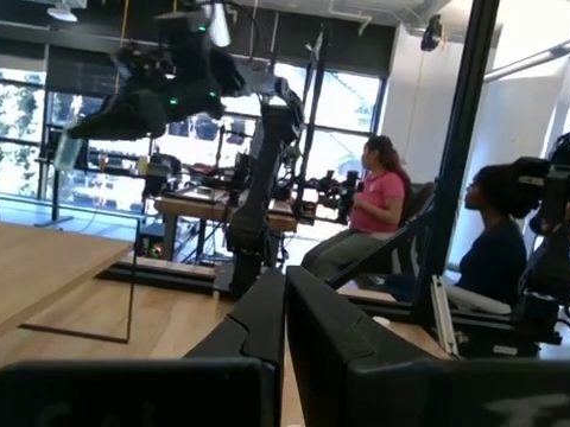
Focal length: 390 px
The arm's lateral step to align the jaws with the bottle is 9.1 in left.
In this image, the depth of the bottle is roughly 18.6 in.
